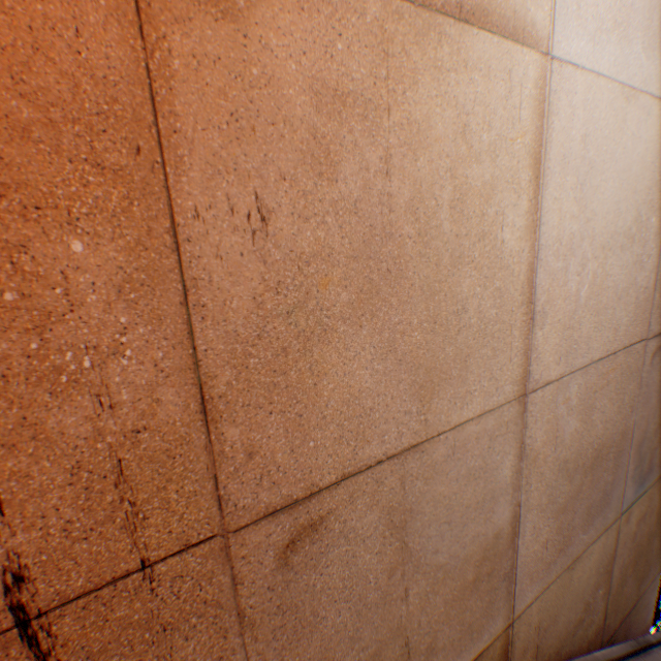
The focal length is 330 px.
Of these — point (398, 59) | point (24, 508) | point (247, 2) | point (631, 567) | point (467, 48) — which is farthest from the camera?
point (631, 567)

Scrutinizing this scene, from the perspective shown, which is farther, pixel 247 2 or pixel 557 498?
pixel 557 498

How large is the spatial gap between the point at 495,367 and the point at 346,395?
2.66 ft

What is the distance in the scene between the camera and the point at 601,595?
2.86 metres

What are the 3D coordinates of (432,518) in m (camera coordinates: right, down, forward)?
(0.45, 0.84, 1.46)

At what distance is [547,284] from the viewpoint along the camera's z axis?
1.62 m

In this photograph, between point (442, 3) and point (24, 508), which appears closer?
point (24, 508)

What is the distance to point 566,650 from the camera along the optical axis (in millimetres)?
2633

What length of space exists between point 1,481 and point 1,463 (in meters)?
0.04

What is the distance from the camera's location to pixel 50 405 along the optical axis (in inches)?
28.1

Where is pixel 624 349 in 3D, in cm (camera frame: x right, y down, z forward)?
(198, 13, 223)

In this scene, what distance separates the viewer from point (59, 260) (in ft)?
2.24

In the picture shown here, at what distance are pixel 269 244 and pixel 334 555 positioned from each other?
1.11m

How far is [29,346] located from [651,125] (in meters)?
3.00

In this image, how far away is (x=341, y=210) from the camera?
0.99 meters

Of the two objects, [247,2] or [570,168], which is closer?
[247,2]

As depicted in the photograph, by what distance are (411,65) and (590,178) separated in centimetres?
123

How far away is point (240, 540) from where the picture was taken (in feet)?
3.28

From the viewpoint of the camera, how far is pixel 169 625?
3.06 ft

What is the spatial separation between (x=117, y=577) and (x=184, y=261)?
82cm

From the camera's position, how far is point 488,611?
1868 millimetres

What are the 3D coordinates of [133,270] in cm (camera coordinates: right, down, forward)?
(-45, -14, 75)

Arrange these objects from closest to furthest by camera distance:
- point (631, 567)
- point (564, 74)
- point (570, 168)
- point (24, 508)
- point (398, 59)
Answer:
1. point (24, 508)
2. point (398, 59)
3. point (564, 74)
4. point (570, 168)
5. point (631, 567)
